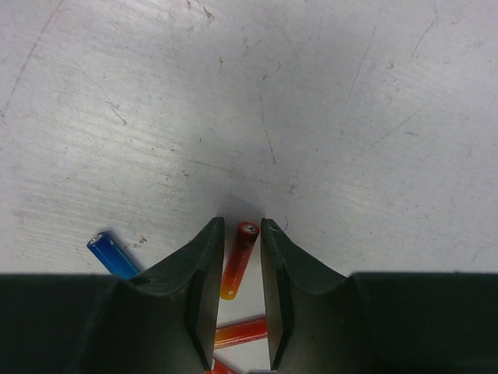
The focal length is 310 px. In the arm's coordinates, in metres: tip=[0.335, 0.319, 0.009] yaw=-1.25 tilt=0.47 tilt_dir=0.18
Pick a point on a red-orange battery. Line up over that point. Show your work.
Red-orange battery: pixel (238, 261)
Going straight down, the gripper lands at: (241, 224)
Error right in the picture ≈ -0.002 m
Error up in the picture ≈ -0.017 m
Picture right, in the arm's axes = (cos(yaw), sin(yaw)) = (cos(-1.25), sin(-1.25)) = (0.315, -0.949)
Picture up, in the arm's axes = (-sin(yaw), cos(yaw)) = (0.949, 0.315)
Move = error right × picture right + error up × picture up = -0.002 × (0.315, -0.949) + (-0.017) × (0.949, 0.315) = (-0.017, -0.003) m
New position = tip + move = (0.335, 0.319) + (-0.017, -0.003) = (0.318, 0.316) m
Distance to move = √((-0.017)² + (-0.003)²) = 0.017 m
Lined up before the move (within 0.02 m)? 0.017 < 0.02, so yes
